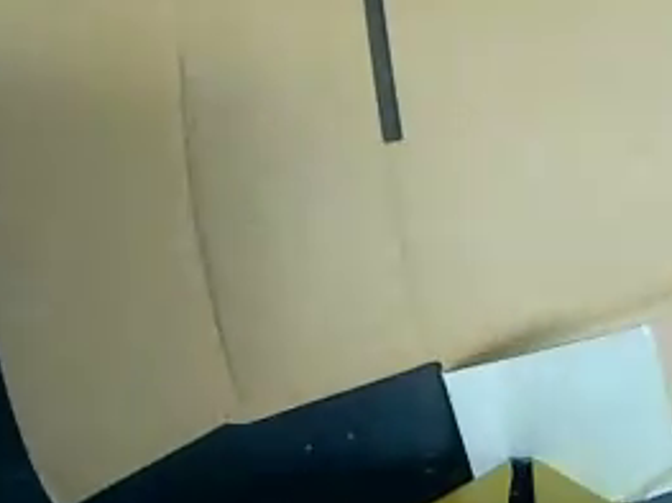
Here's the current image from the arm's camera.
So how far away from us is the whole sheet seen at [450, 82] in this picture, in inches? 4.4 inches.
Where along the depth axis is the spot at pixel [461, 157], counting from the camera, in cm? 11.3 centimeters.
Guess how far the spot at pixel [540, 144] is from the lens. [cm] 11.6 centimeters.
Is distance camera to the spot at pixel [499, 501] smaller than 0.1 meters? Yes.
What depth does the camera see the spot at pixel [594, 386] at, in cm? 10.6 centimeters.
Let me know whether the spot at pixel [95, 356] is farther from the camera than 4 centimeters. Yes.
